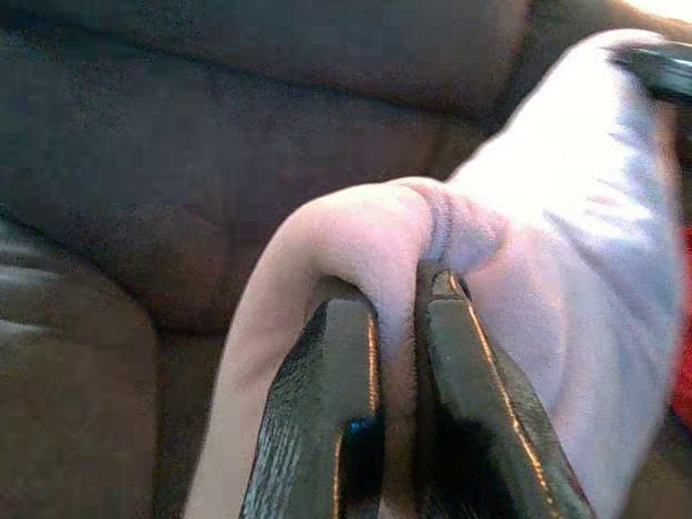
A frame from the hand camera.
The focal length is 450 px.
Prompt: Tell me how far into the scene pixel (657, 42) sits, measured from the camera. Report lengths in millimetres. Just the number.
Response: 252

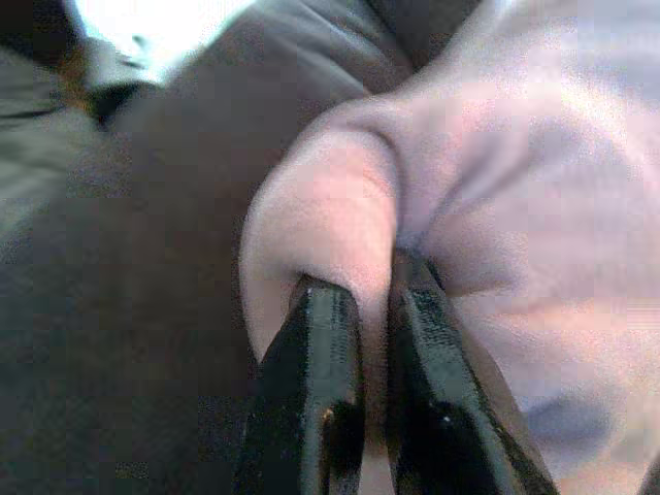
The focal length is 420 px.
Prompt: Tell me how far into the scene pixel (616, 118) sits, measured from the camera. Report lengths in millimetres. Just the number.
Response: 100

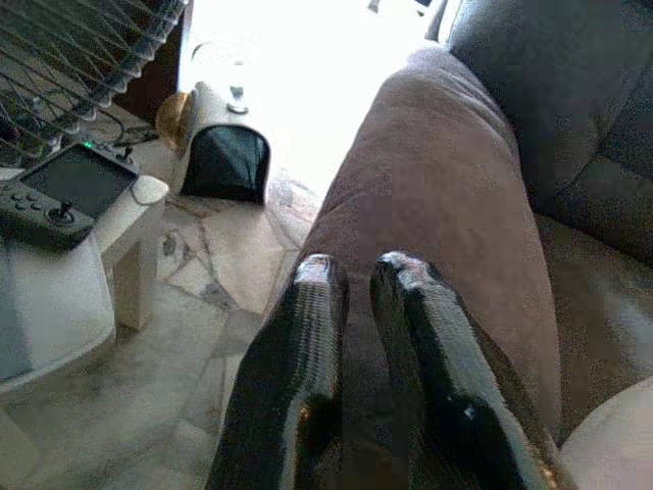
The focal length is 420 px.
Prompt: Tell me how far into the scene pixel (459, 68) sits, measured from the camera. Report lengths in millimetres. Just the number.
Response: 616

